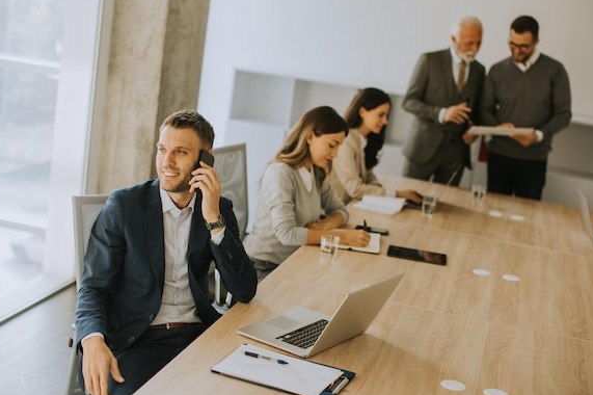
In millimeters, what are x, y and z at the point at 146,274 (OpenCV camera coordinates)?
(-496, 257, 2683)

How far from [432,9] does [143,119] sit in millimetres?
3098

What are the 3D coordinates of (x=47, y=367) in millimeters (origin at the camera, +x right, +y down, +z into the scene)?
(-1179, 803, 3827)

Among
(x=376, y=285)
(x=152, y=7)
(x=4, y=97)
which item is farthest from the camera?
(x=152, y=7)

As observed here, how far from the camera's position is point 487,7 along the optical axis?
678 centimetres

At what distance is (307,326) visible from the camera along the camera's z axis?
8.61 ft

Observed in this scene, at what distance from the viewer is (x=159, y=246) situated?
271 centimetres

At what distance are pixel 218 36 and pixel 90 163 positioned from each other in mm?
2791

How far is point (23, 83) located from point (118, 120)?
75 cm

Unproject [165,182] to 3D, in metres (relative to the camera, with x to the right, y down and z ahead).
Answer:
(-0.44, -0.05, 2.71)

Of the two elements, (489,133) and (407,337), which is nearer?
(407,337)

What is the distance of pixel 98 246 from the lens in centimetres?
266

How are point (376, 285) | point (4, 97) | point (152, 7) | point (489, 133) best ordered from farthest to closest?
point (489, 133) → point (152, 7) → point (4, 97) → point (376, 285)

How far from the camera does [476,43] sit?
19.2ft

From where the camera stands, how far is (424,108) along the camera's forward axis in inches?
231

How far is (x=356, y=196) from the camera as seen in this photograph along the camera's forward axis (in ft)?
16.2

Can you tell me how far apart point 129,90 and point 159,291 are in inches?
95.0

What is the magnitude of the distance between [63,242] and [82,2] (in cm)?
146

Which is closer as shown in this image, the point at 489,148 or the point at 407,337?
the point at 407,337

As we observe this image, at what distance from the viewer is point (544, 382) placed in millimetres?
2518

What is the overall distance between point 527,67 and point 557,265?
237 centimetres

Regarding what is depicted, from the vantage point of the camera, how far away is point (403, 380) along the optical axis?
2345 mm

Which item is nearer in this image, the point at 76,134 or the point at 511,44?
the point at 76,134
